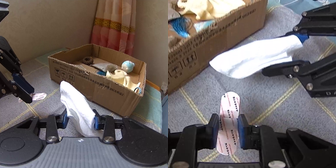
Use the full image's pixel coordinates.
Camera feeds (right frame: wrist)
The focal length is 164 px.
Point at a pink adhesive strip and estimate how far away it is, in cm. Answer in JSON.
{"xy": [229, 118], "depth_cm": 16.5}
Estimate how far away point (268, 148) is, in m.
0.074
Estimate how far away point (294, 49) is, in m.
0.201
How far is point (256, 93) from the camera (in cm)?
24.4
